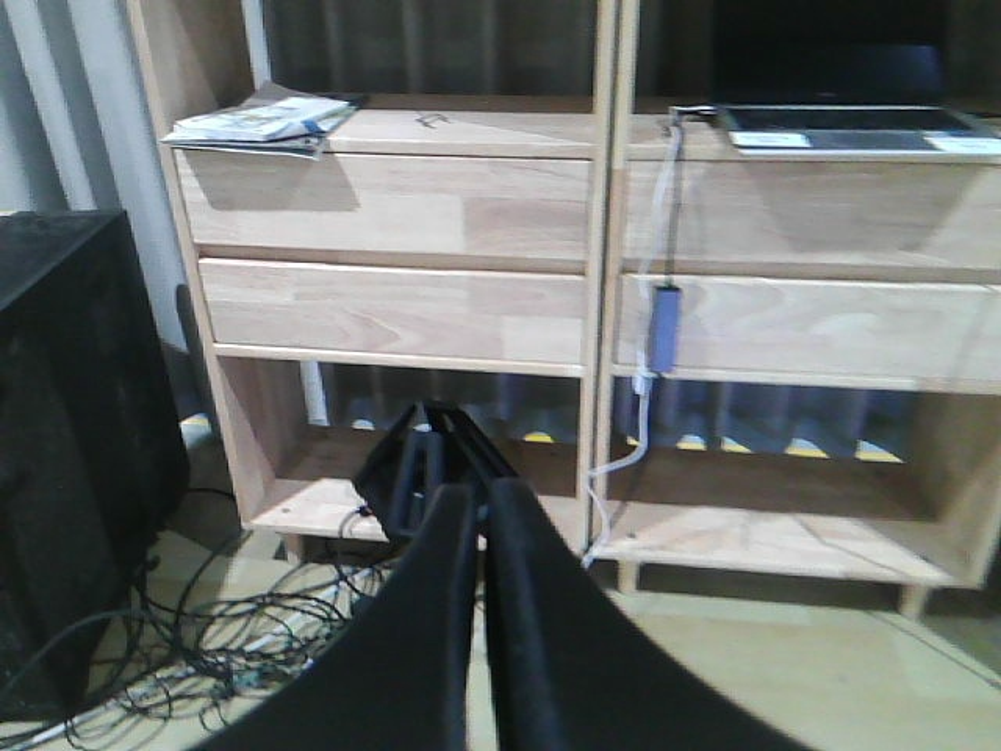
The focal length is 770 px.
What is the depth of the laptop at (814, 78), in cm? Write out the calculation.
Physical span ≈ 29.5 cm
Endpoints: (713, 78), (943, 78)
Span in the image = 943 - 713 = 230 px
Depth = focal length × physical span / span in the image = 770 × 29.5 / 230 = 98.8 cm
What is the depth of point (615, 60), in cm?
89.1
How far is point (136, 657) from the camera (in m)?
1.217
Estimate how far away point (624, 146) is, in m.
0.931
